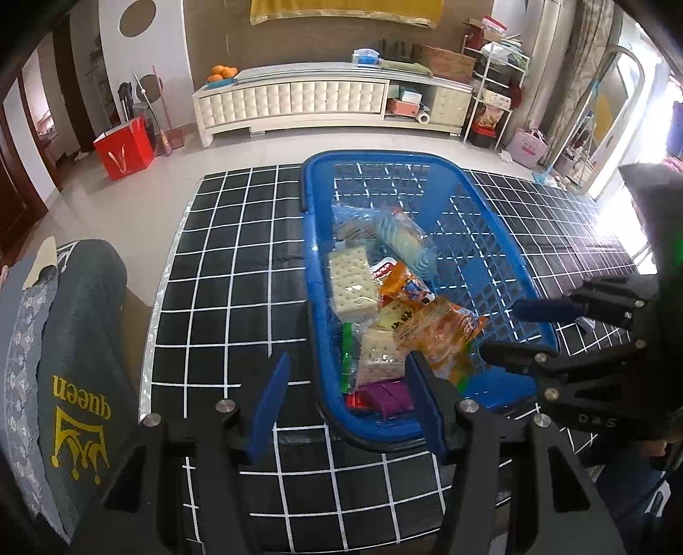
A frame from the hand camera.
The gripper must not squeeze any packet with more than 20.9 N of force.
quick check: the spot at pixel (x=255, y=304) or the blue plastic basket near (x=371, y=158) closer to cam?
the blue plastic basket near (x=371, y=158)

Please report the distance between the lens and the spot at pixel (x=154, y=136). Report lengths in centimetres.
124.7 centimeters

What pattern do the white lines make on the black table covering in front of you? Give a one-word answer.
Grid

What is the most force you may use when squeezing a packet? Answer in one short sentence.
I may squeeze a packet with at most 20.9 N of force.

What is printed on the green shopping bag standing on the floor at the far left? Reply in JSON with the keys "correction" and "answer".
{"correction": "The shopping bag on the floor is red, not green.", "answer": "A white design is printed on it."}

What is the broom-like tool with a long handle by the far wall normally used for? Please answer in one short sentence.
It is normally used for sweeping floors.

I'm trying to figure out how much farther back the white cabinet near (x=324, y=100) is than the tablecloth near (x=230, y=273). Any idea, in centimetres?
92.1 centimeters

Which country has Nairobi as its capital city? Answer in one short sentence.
Nairobi is the capital of Kenya.

